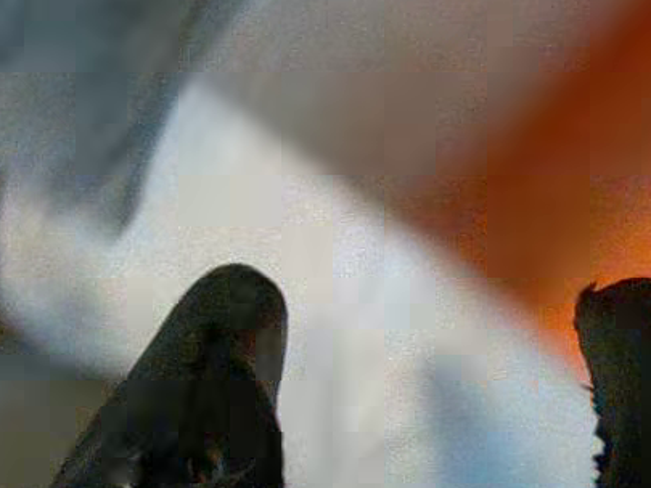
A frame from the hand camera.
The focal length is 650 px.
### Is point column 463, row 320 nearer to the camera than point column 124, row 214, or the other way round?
Point column 463, row 320 is nearer the lens.

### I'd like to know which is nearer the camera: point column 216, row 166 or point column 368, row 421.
Looks like point column 368, row 421.

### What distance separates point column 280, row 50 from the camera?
Roughly 9.5 in from the viewpoint.

